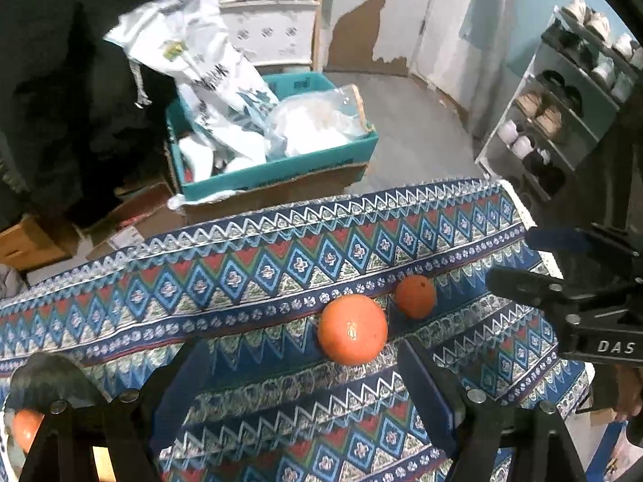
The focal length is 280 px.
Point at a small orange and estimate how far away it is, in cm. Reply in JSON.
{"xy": [415, 296], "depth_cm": 26.8}
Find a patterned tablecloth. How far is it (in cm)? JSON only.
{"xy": [259, 284], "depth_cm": 28.8}
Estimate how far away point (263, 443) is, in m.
0.212
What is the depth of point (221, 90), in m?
0.350
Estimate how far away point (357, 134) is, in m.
0.439
